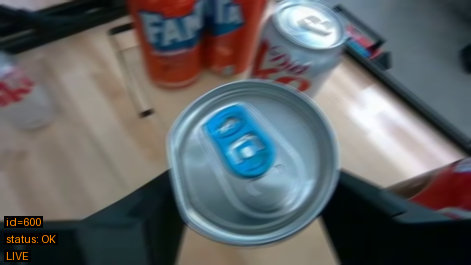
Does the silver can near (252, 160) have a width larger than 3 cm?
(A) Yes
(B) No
(A)
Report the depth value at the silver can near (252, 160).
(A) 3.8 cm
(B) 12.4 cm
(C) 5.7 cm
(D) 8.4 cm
(D)
